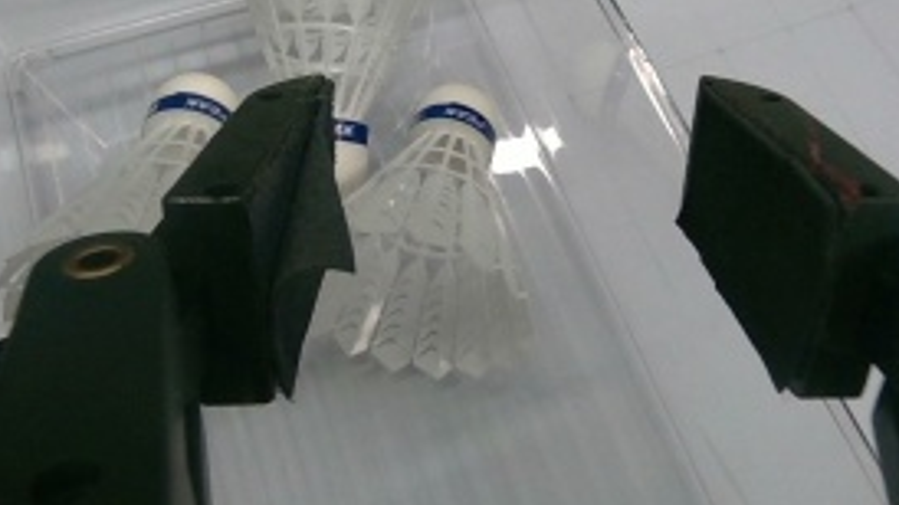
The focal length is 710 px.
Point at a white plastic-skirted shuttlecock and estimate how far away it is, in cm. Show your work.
Position in the image: (431, 306)
Endpoints: (423, 100), (423, 372)
Size in the image = 372 - 100 = 272 px
Physical size: about 7.7 cm
Depth = focal length * physical size / size in the image = 710 * 7.7 / 272 = 20.1 cm
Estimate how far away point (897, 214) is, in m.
0.078
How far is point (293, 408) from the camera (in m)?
0.194
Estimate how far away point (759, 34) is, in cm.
26.3
